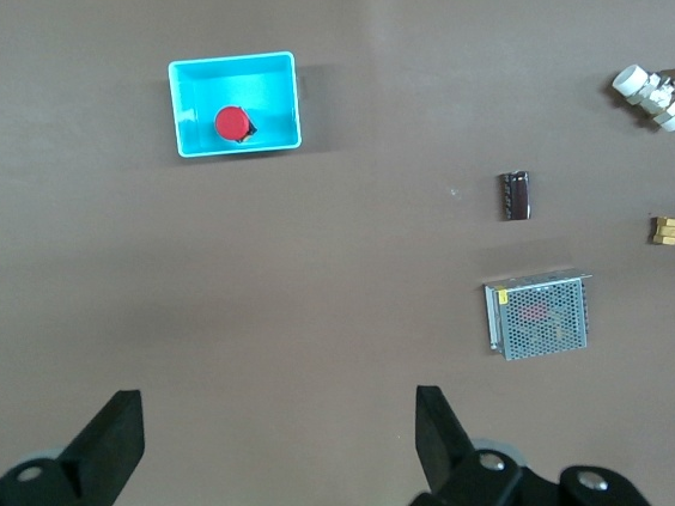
**Question:** Right or left: which way to slide the gripper toward the red button? Answer in a sentence.
**Answer:** The side of the gripper that the red button is on is the left.

**Question:** Is it an upward or downward move in the gripper's image to point at the red button? Answer in a sentence.
**Answer:** In this camera frame, the fingers aim at the red button once they move up.

